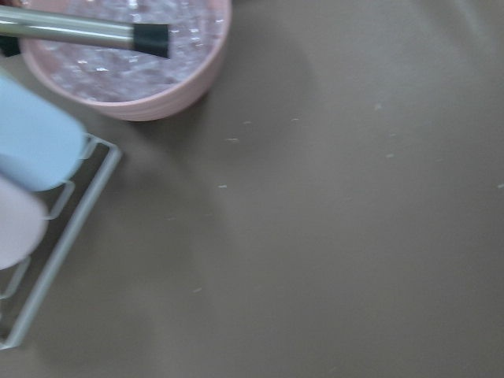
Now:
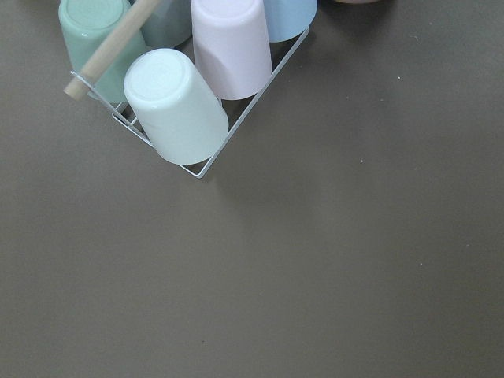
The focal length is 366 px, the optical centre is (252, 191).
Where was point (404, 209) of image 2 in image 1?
[248, 337]
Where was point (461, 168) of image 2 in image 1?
[303, 276]
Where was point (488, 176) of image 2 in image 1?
[334, 278]
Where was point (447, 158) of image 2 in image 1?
[287, 267]
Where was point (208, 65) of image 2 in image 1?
out of view
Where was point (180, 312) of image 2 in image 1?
out of view
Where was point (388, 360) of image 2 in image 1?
out of view
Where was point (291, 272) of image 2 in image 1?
out of view
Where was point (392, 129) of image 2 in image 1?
[223, 245]
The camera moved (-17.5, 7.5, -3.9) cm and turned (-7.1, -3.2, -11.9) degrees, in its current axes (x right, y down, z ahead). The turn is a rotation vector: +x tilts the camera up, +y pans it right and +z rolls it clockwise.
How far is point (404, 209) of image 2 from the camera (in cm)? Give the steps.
Match in image 1: (248, 337)
Lens distortion: small
Without the rotation = (248, 337) rotated by (7.1, 3.2, 11.9) degrees = (244, 285)
Disparity in x = 244 − 404 = -160 px
Pixels from centre = 244 − 252 = -8 px
Depth = (focal length × move right − pixels from centre × move ahead) ÷ disparity = (366 × (-17.5) − (-8) × (-3.9)) ÷ (-160) = (-6405 − 31.2) ÷ (-160) = -6436.2 ÷ (-160) = 40.2 cm
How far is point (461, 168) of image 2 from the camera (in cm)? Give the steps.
Match in image 1: (303, 276)
Lens distortion: small
Without the rotation = (303, 276) rotated by (7.1, 3.2, 11.9) degrees = (309, 241)
Disparity in x = 309 − 461 = -152 px
Pixels from centre = 309 − 252 = 57 px
Depth = (focal length × move right − pixels from centre × move ahead) ÷ disparity = (366 × (-17.5) − 57 × (-3.9)) ÷ (-152) = (-6405 − (-222.3)) ÷ (-152) = -6182.7 ÷ (-152) = 40.7 cm
